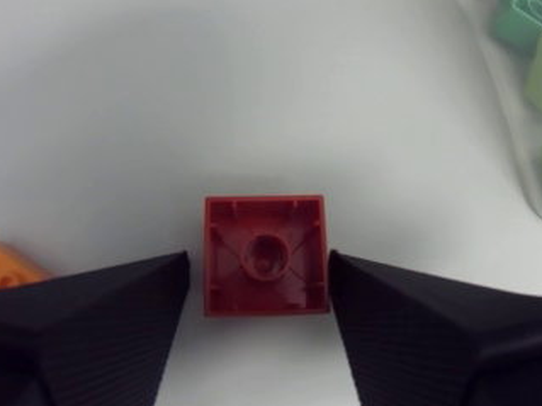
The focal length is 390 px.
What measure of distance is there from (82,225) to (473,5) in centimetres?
19.4

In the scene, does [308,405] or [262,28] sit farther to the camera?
[262,28]

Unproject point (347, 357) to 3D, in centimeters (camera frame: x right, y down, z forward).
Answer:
(2.3, 4.7, 10.8)

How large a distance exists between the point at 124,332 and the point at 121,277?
1.3cm

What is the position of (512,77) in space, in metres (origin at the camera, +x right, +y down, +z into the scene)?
(0.105, -0.051, 0.138)

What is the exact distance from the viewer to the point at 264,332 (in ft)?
0.375

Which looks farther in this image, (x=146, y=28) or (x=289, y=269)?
(x=146, y=28)

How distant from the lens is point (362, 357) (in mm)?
95

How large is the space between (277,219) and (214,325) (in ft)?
0.128

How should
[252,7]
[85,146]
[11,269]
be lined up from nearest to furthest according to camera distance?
[11,269]
[85,146]
[252,7]

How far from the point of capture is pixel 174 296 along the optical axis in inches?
4.36

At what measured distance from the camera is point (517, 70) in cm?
13.3

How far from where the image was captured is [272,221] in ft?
0.409

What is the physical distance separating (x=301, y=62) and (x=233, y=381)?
0.380 ft

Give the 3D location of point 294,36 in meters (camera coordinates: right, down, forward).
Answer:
(0.010, -0.066, 0.145)

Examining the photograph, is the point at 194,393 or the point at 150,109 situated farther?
the point at 150,109

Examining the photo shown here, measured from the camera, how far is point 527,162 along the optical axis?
0.129 meters

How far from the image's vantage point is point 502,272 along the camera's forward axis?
0.122 meters

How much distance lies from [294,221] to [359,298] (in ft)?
0.120

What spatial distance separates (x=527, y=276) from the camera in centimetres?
12.2

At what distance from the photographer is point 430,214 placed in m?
0.127

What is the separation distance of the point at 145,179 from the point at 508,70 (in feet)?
0.509

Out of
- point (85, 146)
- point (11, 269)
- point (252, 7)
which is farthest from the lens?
point (252, 7)
